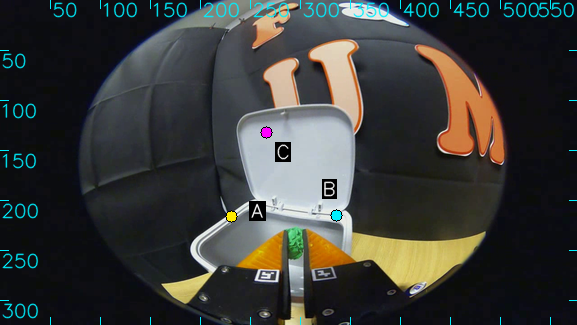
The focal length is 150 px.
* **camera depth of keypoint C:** 25.6cm
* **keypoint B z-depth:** 24.6cm
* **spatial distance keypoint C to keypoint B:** 21.7cm
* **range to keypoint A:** 25.3cm
